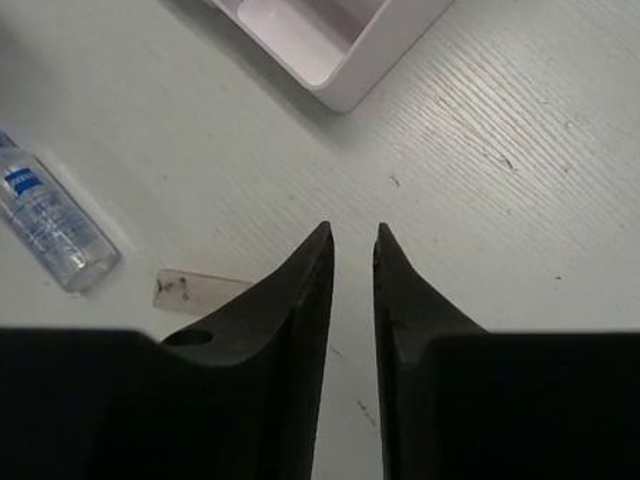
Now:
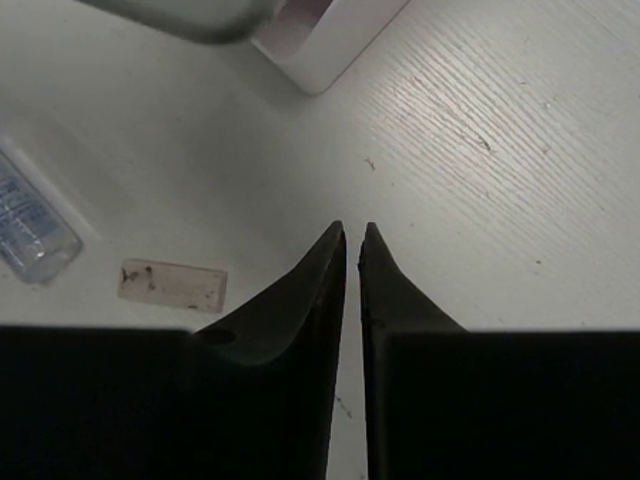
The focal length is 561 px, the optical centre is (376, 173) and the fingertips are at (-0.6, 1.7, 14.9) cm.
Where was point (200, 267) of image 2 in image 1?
[232, 279]
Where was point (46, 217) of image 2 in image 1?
[85, 229]
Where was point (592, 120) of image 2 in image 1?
[612, 139]
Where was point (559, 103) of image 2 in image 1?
[580, 122]
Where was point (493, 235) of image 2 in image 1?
[515, 251]
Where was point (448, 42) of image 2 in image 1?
[472, 62]
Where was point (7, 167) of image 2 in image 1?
[50, 181]
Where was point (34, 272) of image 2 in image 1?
[75, 282]
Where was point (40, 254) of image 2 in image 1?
[81, 265]
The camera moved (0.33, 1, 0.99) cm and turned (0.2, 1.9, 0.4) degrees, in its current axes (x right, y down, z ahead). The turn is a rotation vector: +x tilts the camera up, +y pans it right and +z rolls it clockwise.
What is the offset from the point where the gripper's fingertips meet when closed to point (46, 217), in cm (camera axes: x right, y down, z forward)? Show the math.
Match in image 1: (85, 229)
Lens distortion: small
Corrected for the turn = (85, 229) rotated by (-0.2, -1.9, -0.4) degrees = (61, 234)
Disparity in y = 234 - 217 = 17 px
Pixels from centre = 234 - 173 = 61 px
Depth = (focal length * move down - pixels from centre * move ahead) / disparity = (561 * 1 - 61 * 0.99) / 17 = (561 - 60.39) / 17 = 500.61 / 17 = 29.4 cm
Right of the camera: about -17.5 cm
Down from the camera: about 2.3 cm
From the fingertips = (right, down, depth) - fingertips = (-17.5, 2.3, 29.4) - (-0.6, 1.7, 14.9) = (-16.9, 0.6, 14.5) cm
Between the fingers? no
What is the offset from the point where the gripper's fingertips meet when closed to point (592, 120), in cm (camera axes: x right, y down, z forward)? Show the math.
Match in image 1: (612, 139)
Lens distortion: small
Corrected for the turn = (612, 139) rotated by (-0.2, -1.9, -0.4) degrees = (590, 140)
Disparity in y = 140 - 120 = 20 px
Pixels from centre = 140 - 173 = -33 px
Depth = (focal length * move down - pixels from centre * move ahead) / disparity = (561 * 1 - (-33) * 0.99) / 20 = (561 - (-32.67)) / 20 = 593.67 / 20 = 29.7 cm
Right of the camera = (x - centre x) * depth / focal length = (592 - 376) * 29.7 / 561 = 11.4 cm
Down from the camera = (y - centre y) * depth / focal length = (120 - 173) * 29.7 / 561 = -2.8 cm
From the fingertips = (right, down, depth) - fingertips = (11.4, -2.8, 29.7) - (-0.6, 1.7, 14.9) = (12.0, -4.5, 14.8) cm
Between the fingers? no
